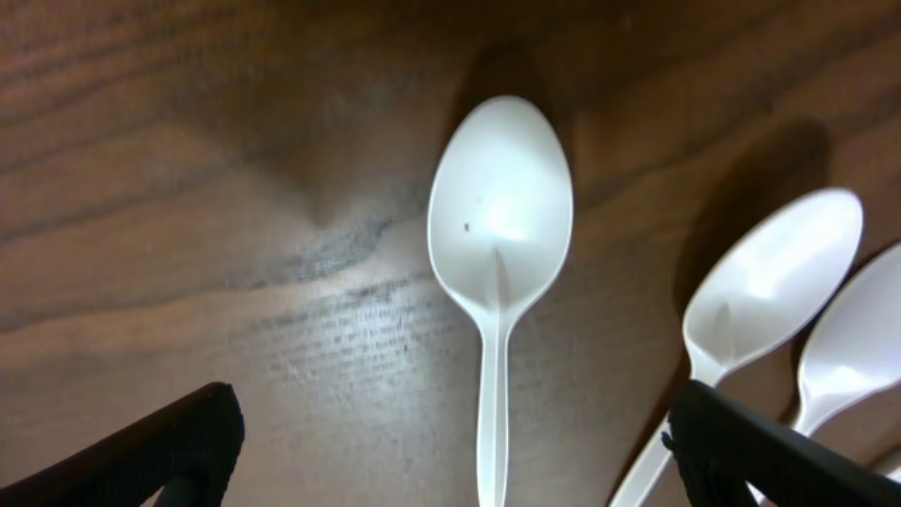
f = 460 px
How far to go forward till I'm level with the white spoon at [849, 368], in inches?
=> 2.1in
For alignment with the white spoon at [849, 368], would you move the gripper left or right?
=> right
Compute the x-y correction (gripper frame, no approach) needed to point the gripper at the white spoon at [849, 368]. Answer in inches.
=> right: 5.4in and down: 1.1in
